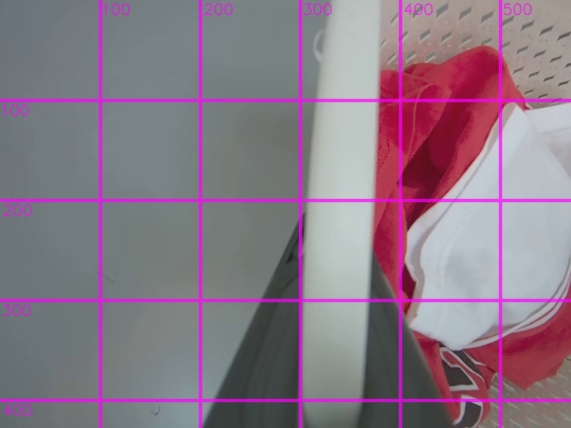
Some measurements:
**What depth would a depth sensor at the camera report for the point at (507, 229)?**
Approximately 12.6 cm.

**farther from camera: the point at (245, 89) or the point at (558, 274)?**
My answer is the point at (245, 89).

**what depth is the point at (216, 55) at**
Estimated at 21.7 cm.

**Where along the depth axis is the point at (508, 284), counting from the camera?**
Maybe 12.8 cm.

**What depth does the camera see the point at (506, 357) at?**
Estimated at 15.3 cm.

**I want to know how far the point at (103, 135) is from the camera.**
Close to 21.6 cm.

